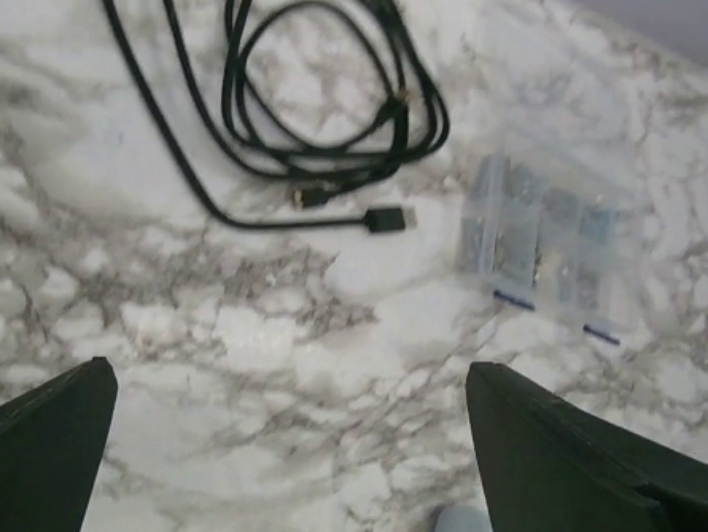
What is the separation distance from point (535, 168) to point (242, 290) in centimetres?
31.0

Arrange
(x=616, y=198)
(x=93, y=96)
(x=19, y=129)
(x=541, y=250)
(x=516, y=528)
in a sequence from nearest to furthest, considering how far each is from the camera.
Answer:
(x=516, y=528)
(x=19, y=129)
(x=93, y=96)
(x=541, y=250)
(x=616, y=198)

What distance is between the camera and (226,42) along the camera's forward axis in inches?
16.14

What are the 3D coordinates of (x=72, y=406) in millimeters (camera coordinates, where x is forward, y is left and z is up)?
(121, 57, -28)

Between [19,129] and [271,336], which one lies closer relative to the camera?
[19,129]

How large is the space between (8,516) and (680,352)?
0.730 metres

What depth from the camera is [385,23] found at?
1.623ft

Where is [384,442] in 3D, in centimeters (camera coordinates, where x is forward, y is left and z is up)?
(44.3, -2.1, -12.6)

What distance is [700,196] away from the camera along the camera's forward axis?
0.766 m

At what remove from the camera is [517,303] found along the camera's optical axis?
49.2cm

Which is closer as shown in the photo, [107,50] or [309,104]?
[107,50]

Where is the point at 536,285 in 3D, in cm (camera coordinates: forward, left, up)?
(55.3, -15.9, -1.8)

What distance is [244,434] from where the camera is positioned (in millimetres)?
380

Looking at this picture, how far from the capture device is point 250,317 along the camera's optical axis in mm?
395

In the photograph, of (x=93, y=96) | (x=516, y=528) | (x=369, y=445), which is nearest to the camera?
(x=516, y=528)

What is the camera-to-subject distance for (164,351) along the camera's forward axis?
0.358 meters

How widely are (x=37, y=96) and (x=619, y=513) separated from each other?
0.355 m

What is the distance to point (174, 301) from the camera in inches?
14.42

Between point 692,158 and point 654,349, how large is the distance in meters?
0.252

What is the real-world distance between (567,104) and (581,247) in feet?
0.474

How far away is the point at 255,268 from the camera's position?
1.317 feet

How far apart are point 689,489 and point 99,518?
1.069ft
